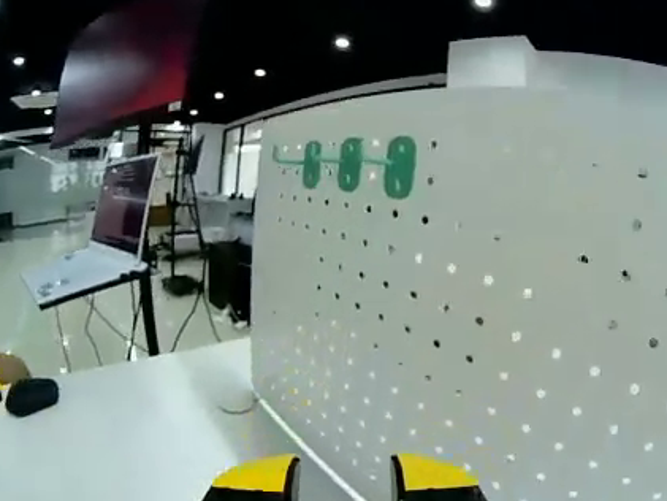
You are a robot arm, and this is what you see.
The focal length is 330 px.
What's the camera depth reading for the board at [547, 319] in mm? Maybe 149 mm.
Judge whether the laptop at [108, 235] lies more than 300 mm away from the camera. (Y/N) Y
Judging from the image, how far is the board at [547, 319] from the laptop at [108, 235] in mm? About 883 mm.
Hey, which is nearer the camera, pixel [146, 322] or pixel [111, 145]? That would be pixel [146, 322].
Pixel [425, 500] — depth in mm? Maybe 68 mm.
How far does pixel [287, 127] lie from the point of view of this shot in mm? That's 336 mm.
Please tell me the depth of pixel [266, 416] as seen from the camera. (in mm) Roughly 399 mm from the viewpoint.
